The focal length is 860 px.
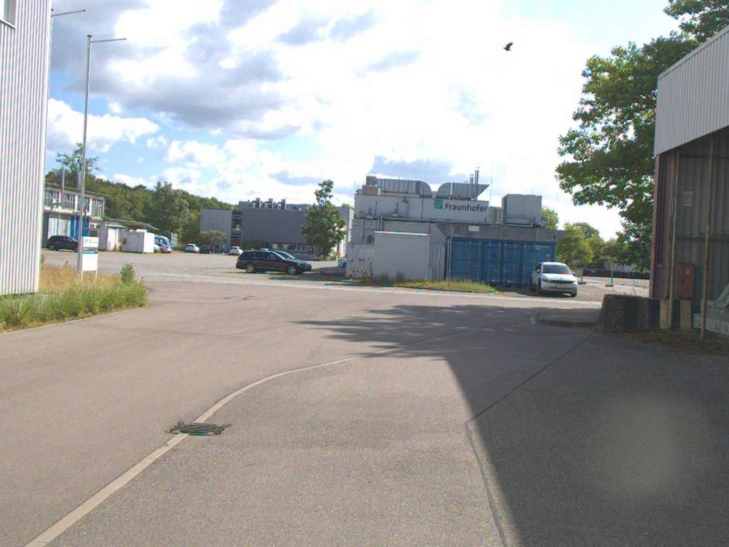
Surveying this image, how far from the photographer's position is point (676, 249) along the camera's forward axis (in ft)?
62.3

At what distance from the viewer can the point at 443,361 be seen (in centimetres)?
1293

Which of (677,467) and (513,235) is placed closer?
(677,467)

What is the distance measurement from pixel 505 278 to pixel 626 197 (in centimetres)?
1681

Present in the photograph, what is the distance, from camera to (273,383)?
34.6 ft

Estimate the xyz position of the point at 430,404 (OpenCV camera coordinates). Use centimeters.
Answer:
(70, 131, 905)

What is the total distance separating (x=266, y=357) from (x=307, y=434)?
17.6 feet

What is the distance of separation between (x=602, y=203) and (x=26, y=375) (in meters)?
24.2

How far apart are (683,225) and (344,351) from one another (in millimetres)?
9722

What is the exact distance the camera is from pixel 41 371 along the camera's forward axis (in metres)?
10.3

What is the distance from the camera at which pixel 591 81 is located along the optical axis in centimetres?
3023

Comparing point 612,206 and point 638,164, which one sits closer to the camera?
point 638,164

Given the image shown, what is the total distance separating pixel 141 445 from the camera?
7.25 m

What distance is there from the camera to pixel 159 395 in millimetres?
9425

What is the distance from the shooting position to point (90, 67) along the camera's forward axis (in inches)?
1201

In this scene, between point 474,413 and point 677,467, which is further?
point 474,413

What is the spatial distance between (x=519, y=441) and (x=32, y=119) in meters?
16.0

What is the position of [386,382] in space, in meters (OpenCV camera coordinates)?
(0.27, 1.29, 10.68)

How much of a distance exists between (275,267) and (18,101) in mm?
38114

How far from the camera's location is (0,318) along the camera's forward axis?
13.4 meters

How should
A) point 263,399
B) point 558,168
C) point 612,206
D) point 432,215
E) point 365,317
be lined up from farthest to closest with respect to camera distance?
1. point 432,215
2. point 612,206
3. point 558,168
4. point 365,317
5. point 263,399

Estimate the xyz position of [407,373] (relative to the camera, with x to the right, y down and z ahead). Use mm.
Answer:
(571, 1277, 11508)

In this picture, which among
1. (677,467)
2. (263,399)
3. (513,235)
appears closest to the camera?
(677,467)
